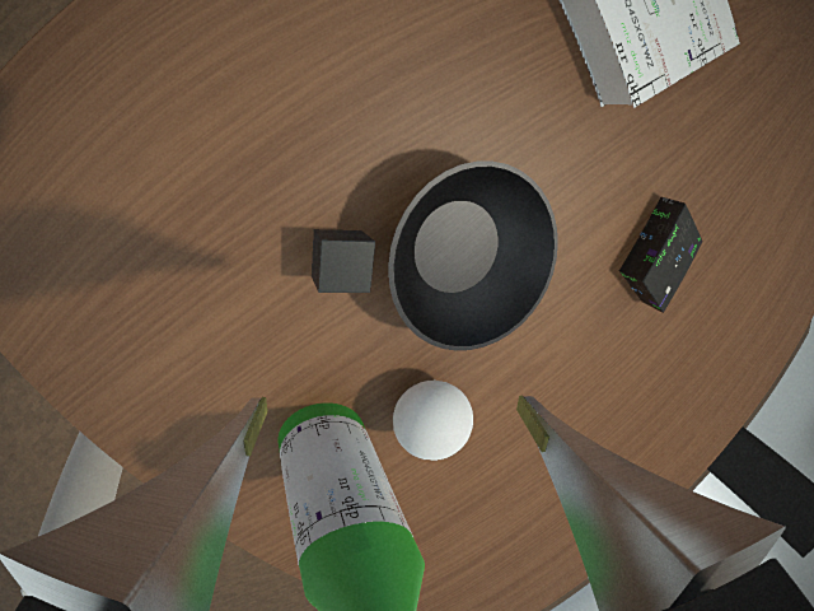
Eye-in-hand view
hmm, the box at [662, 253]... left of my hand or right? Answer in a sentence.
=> To line up with the box at [662, 253], the gripper must shift right.
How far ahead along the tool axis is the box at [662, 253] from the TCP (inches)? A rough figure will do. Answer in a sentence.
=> The approach depth from the fingertips to the box at [662, 253] is about 7 inches.
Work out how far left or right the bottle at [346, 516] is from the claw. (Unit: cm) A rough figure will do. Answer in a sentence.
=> The lateral shift required before the jaws line up with the bottle at [346, 516] is 2 centimetres left.
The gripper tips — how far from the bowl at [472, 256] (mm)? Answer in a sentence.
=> Distance from the claw tips to the bowl at [472, 256] is estimated at 165 millimetres.
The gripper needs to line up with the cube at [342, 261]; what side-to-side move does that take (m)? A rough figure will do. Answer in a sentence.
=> Laterally, the cube at [342, 261] lies away from the gripper tips by 0.02 metres left.
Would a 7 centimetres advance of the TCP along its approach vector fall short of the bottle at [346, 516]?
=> No.
